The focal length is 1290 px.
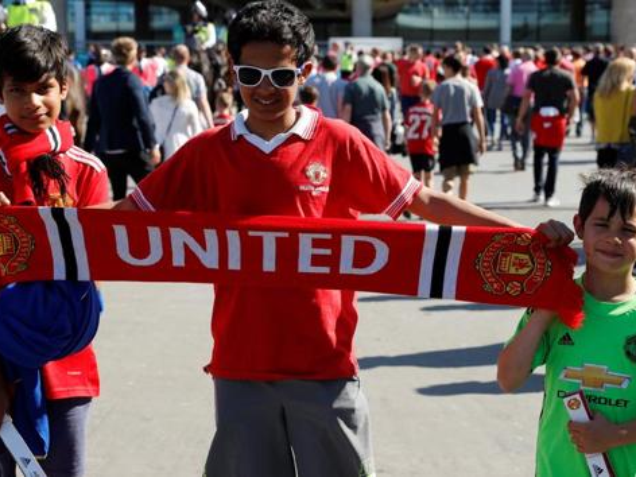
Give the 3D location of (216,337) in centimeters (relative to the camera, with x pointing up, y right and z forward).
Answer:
(-27, -28, 354)

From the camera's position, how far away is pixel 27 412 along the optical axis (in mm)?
3375

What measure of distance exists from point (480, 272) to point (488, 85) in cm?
1895

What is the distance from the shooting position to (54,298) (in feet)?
11.1

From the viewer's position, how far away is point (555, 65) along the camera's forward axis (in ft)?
48.1

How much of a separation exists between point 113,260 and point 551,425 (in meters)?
1.25

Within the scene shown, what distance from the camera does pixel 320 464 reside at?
3469mm

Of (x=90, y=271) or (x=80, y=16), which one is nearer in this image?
(x=90, y=271)

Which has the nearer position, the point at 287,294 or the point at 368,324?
the point at 287,294

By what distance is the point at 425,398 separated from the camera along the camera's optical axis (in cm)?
656

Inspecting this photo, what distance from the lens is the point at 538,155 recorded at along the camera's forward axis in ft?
46.1

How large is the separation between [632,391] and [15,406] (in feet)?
5.23

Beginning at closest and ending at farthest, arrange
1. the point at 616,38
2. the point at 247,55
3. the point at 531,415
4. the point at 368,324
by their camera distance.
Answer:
the point at 247,55 → the point at 531,415 → the point at 368,324 → the point at 616,38

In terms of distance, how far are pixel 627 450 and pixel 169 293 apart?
20.7 ft

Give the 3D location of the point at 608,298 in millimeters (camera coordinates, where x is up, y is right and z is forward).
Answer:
(-155, 753, 3340)

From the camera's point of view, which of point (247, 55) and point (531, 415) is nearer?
point (247, 55)

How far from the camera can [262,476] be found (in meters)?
3.49

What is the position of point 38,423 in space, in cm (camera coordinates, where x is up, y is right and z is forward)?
(-49, -74, 340)

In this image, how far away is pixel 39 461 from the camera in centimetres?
348

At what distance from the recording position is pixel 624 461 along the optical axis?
328cm

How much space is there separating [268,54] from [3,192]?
0.79m

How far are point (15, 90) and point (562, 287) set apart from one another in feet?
5.03

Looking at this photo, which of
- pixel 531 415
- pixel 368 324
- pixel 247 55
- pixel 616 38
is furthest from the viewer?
pixel 616 38
